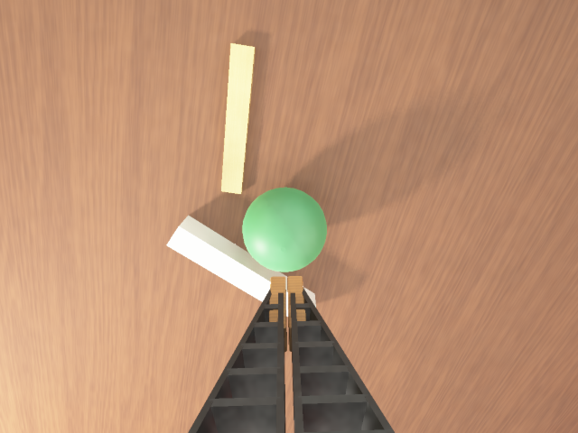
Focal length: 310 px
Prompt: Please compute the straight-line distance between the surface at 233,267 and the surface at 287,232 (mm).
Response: 82 millimetres.

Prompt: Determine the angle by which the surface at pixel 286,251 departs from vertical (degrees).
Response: 84 deg.

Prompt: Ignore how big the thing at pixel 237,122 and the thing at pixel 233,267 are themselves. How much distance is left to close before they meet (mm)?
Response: 40 millimetres.

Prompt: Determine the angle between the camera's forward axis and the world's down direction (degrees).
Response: 22 deg.

